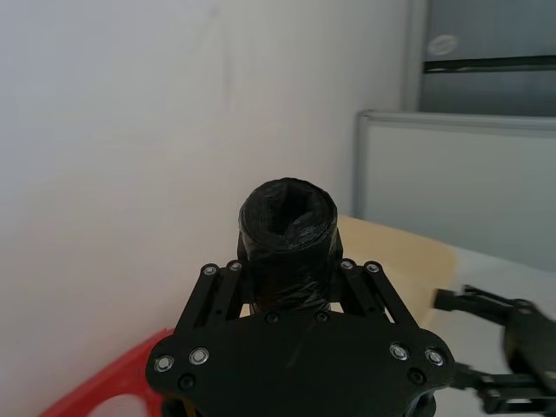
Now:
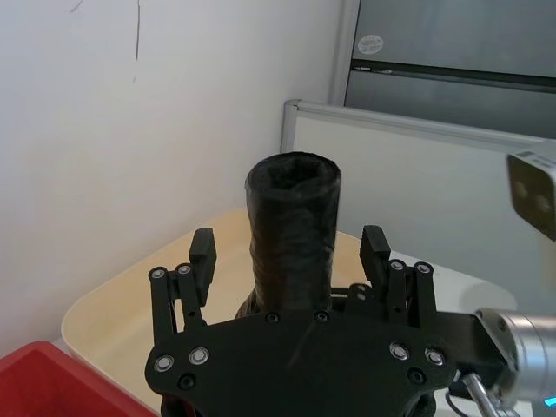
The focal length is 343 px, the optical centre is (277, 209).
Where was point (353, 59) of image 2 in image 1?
[425, 62]
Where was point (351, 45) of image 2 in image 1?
[422, 48]
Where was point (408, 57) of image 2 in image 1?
[486, 52]
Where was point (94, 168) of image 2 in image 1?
[196, 191]
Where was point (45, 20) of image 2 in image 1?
[160, 81]
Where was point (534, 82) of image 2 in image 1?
out of view
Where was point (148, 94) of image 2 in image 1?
[235, 125]
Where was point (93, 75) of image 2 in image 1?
[193, 116]
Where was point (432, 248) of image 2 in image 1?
[526, 251]
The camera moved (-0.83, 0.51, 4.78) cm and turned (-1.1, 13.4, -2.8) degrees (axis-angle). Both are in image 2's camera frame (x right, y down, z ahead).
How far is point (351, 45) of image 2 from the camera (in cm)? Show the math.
Same point in image 1: (422, 48)
Lens distortion: small
Corrected for the turn = (422, 48) rotated by (1.1, -13.4, 2.8) degrees = (343, 56)
Parallax in y = 56 - 45 = 11 px
Pixels from centre = 56 - 209 = -153 px
Depth = (focal length × move down - pixels from centre × move ahead) / parallax = (343 × 0.51 - (-153) × 4.78) / 11 = (174.93 - (-731.34)) / 11 = 906.27 / 11 = 82.4 cm
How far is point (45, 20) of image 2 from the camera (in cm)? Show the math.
Same point in image 1: (160, 81)
Lens distortion: small
Corrected for the turn = (160, 81) rotated by (1.1, -13.4, 2.8) degrees = (67, 50)
Parallax in y = 50 - 20 = 30 px
Pixels from centre = 50 - 209 = -159 px
Depth = (focal length × move down - pixels from centre × move ahead) / parallax = (343 × 0.51 - (-159) × 4.78) / 30 = (174.93 - (-760.02)) / 30 = 934.95 / 30 = 31.2 cm
